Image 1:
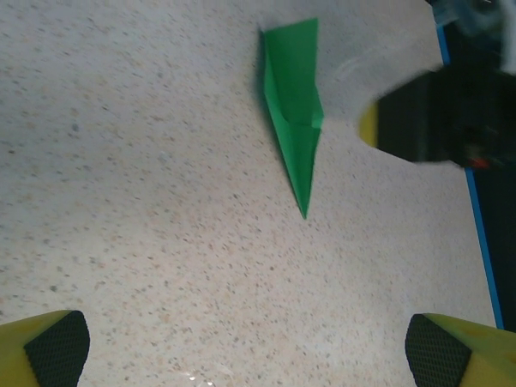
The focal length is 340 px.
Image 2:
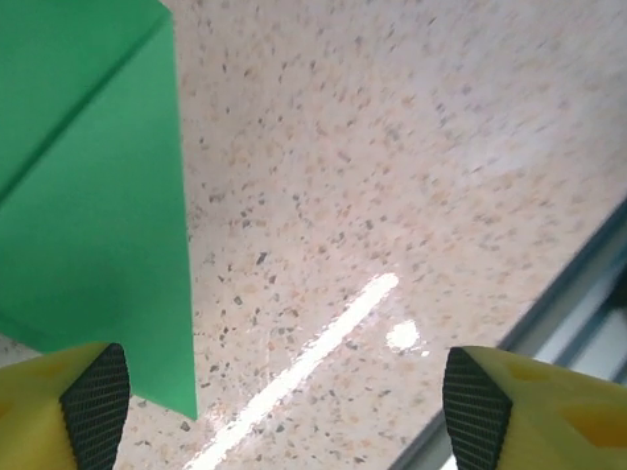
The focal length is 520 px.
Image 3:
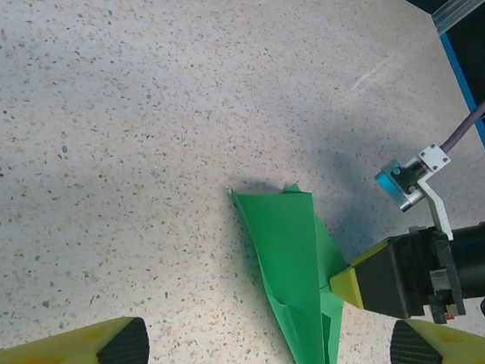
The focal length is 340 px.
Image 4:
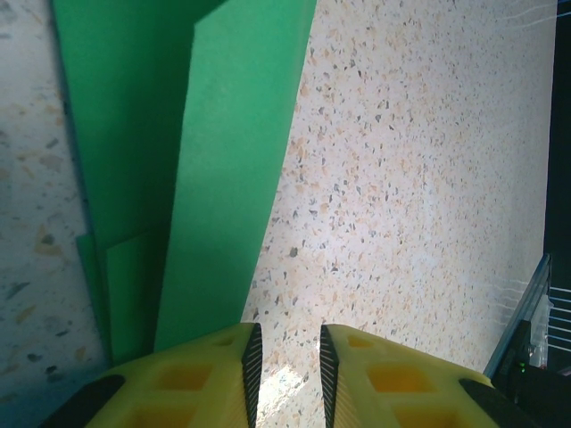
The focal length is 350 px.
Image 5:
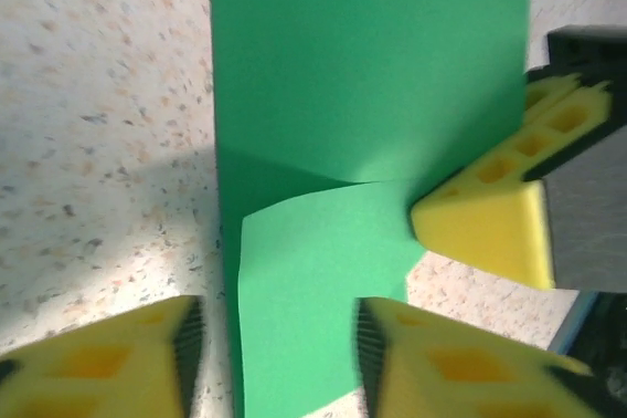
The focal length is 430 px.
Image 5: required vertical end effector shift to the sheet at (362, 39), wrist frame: 4cm up.
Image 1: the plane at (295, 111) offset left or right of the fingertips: 5cm to the right.
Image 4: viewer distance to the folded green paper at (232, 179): 7cm.
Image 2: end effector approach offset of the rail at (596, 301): 13cm.
